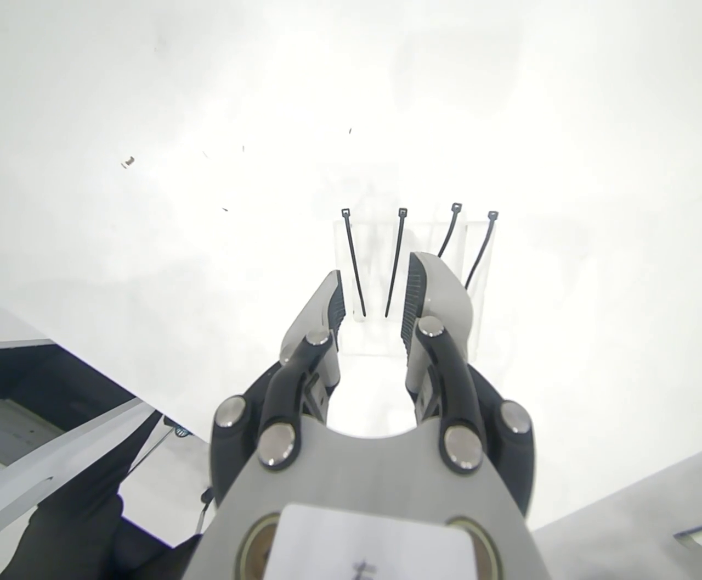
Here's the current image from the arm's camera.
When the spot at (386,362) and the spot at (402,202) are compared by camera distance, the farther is the spot at (386,362).
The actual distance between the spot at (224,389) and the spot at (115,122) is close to 9.4 inches.
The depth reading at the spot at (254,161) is 7.0 inches.
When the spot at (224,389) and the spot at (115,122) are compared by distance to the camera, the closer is the spot at (115,122).
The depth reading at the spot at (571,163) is 6.4 inches.
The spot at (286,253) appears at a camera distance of 7.8 inches.
